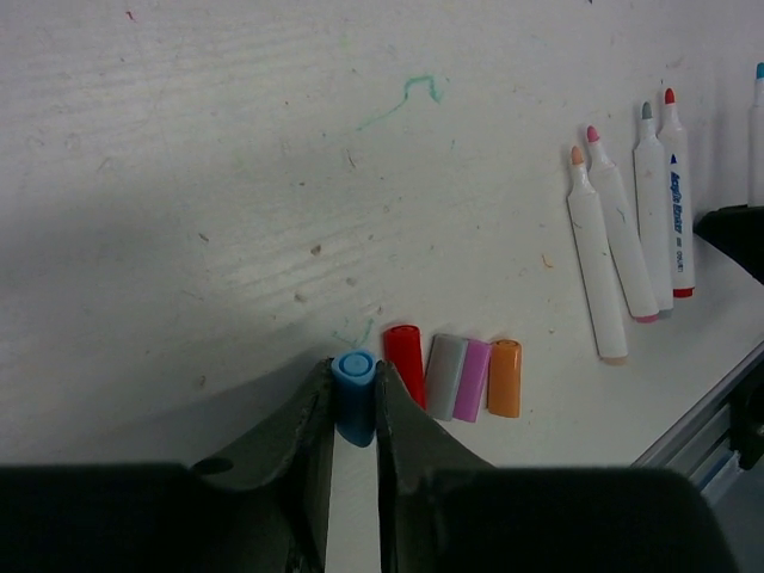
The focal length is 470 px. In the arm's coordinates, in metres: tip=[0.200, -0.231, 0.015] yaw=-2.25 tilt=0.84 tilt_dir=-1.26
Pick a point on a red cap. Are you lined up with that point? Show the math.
Red cap: at (401, 339)
Spot straight below the gripper: (350, 358)
Error right in the image ~ 0.016 m
Error up in the image ~ 0.005 m
Image right, in the arm's axes = (cos(yaw), sin(yaw)) = (cos(-2.25), sin(-2.25)) = (-0.628, -0.778)
Image up, in the arm's axes = (-sin(yaw), cos(yaw)) = (0.778, -0.628)
Move = error right * image right + error up * image up = 0.016 * (-0.628, -0.778) + 0.005 * (0.778, -0.628) = (-0.006, -0.016) m
Goal = tip + move = (0.200, -0.231) + (-0.006, -0.016) = (0.194, -0.247) m
Length of the move = sqrt((-0.006)**2 + (-0.016)**2) = 0.017 m
Lined up (within 0.02 m)? 0.017 < 0.02, so yes
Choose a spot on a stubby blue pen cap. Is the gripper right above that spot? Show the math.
Stubby blue pen cap: at (353, 370)
Spot straight below the gripper: (350, 358)
Error right in the image ~ -0.013 m
Error up in the image ~ 0.006 m, ignoring height (the point only appears below the landing spot because of the viewpoint)
Image right, in the arm's axes = (cos(yaw), sin(yaw)) = (cos(-2.25), sin(-2.25)) = (-0.628, -0.778)
Image up, in the arm's axes = (-sin(yaw), cos(yaw)) = (0.778, -0.628)
Move = error right * image right + error up * image up = -0.013 * (-0.628, -0.778) + 0.006 * (0.778, -0.628) = (0.013, 0.006) m
Goal = tip + move = (0.200, -0.231) + (0.013, 0.006) = (0.213, -0.225) m
Length of the move = sqrt(0.013**2 + 0.006**2) = 0.014 m
Lined up (within 0.02 m)? 0.014 < 0.02, so yes
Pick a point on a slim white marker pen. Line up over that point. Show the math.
Slim white marker pen: at (603, 173)
Spot straight below the gripper: (350, 358)
Error right in the image ~ 0.124 m
Error up in the image ~ 0.066 m
Image right, in the arm's axes = (cos(yaw), sin(yaw)) = (cos(-2.25), sin(-2.25)) = (-0.628, -0.778)
Image up, in the arm's axes = (-sin(yaw), cos(yaw)) = (0.778, -0.628)
Move = error right * image right + error up * image up = 0.124 * (-0.628, -0.778) + 0.066 * (0.778, -0.628) = (-0.027, -0.138) m
Goal = tip + move = (0.200, -0.231) + (-0.027, -0.138) = (0.173, -0.369) m
Length of the move = sqrt((-0.027)**2 + (-0.138)**2) = 0.141 m
Already lined up (within 0.02 m)? 0.141 >= 0.02, so no
